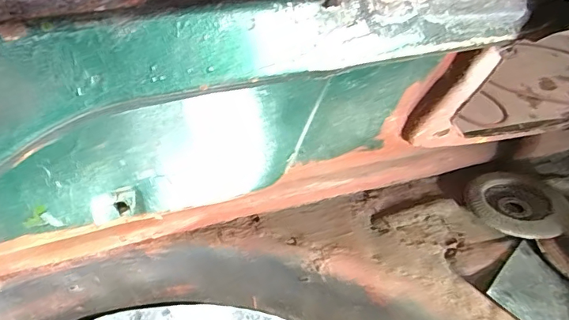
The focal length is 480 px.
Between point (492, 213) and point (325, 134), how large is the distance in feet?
0.573

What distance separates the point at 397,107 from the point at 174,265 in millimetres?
233

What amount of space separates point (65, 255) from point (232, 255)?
13.5 cm

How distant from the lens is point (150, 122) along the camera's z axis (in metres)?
0.282

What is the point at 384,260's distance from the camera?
0.403 m

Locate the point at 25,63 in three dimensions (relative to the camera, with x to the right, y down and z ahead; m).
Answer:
(-0.088, -0.033, 0.158)

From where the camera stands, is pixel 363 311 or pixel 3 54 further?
pixel 363 311

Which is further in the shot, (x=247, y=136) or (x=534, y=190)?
(x=534, y=190)

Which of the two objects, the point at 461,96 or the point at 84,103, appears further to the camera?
the point at 461,96

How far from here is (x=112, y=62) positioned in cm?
17.1

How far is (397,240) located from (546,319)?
120 mm

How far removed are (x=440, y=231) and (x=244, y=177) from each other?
19.1 centimetres

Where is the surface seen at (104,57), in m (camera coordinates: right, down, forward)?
(-0.065, -0.037, 0.169)

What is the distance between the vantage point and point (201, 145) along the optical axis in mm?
308

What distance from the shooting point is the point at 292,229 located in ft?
1.371

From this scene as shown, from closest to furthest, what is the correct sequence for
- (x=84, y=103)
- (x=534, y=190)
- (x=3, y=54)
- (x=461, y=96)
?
(x=3, y=54) < (x=84, y=103) < (x=461, y=96) < (x=534, y=190)

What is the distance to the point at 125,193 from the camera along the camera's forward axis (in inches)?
12.52

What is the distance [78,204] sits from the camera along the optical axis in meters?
0.304

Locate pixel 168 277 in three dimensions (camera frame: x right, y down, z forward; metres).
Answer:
(-0.105, 0.107, 0.428)

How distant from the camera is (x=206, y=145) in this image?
309 mm

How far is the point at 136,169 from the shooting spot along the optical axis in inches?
12.07

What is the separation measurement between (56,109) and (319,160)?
0.847ft

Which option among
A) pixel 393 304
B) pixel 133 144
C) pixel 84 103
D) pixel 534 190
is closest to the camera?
pixel 84 103
